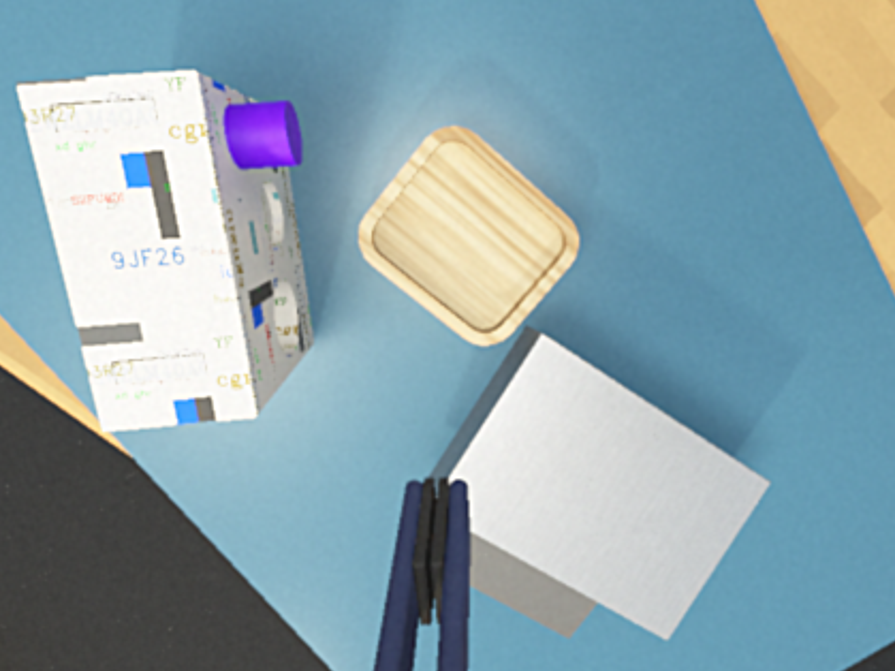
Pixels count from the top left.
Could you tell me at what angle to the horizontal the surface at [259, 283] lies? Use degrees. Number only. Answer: 90
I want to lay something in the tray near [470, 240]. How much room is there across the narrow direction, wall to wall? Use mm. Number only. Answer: 64
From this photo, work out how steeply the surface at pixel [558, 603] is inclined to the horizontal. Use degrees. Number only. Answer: 0
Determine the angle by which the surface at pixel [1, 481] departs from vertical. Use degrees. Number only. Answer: 90
